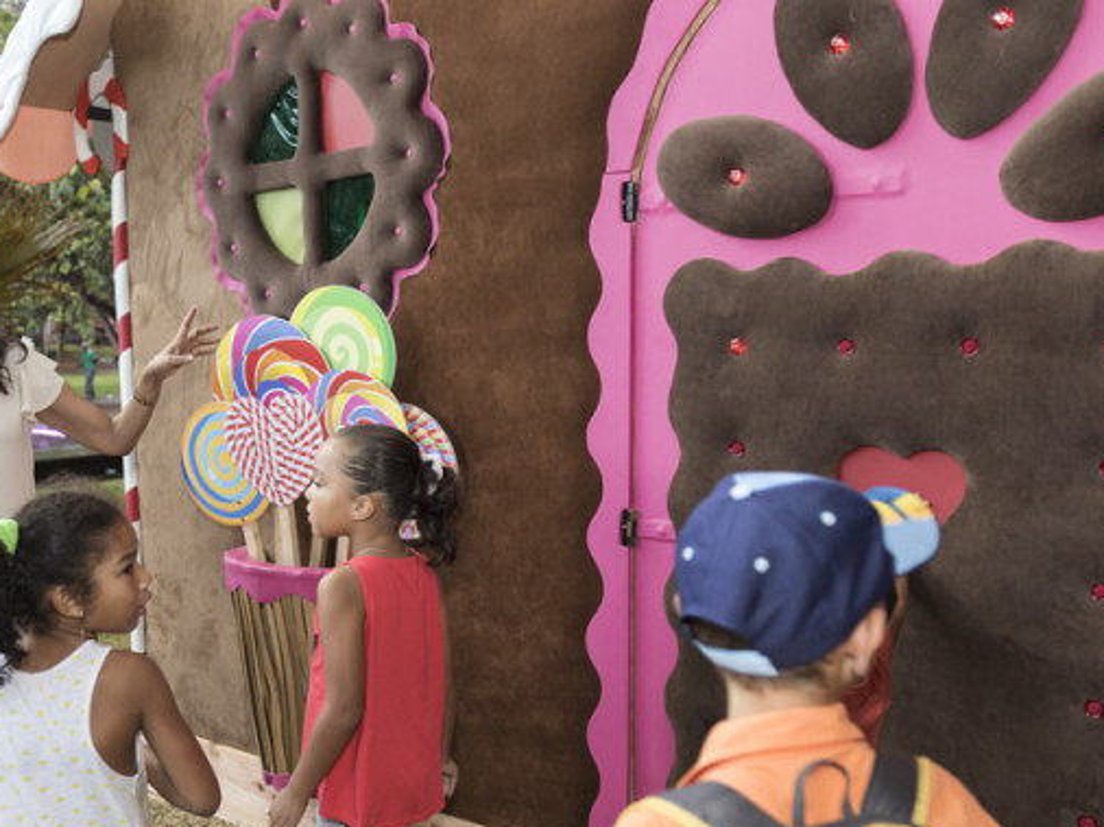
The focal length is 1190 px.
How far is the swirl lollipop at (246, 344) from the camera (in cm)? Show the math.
Edge pixels: (213, 391), (288, 321)
Actual size ≈ 28.9 cm
Size in the image = √((288 - 213)² + (391 - 321)²) = 103 px
Distance = focal length · actual size / size in the image = 1190 · 28.9 / 103 = 333.9 cm
